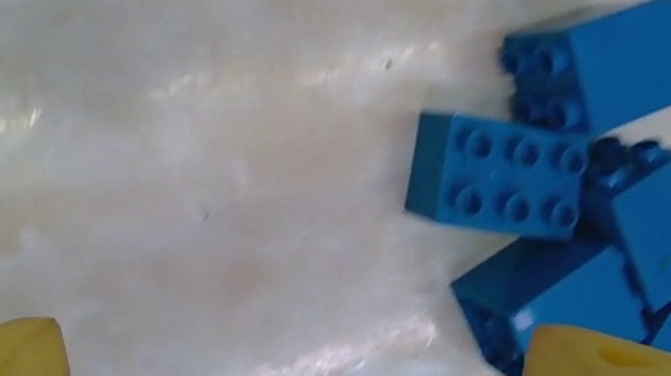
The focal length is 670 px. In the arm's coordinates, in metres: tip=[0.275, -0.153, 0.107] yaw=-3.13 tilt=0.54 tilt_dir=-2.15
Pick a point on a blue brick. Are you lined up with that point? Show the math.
Blue brick: at (595, 69)
Going straight down, the gripper lands at: (186, 233)
Error right in the picture ≈ 0.109 m
Error up in the picture ≈ 0.046 m
Picture right, in the arm's axes = (cos(yaw), sin(yaw)) = (cos(-3.13), sin(-3.13)) = (-1.000, -0.012)
Picture up, in the arm's axes = (-sin(yaw), cos(yaw)) = (0.012, -1.000)
Move = error right * picture right + error up * picture up = 0.109 * (-1.000, -0.012) + 0.046 * (0.012, -1.000) = (-0.108, -0.047) m
Goal = tip + move = (0.275, -0.153) + (-0.108, -0.047) = (0.167, -0.200) m
Distance to move = sqrt((-0.108)^2 + (-0.047)^2) = 0.118 m
Lined up (within 0.02 m)? 0.118 >= 0.02, so no
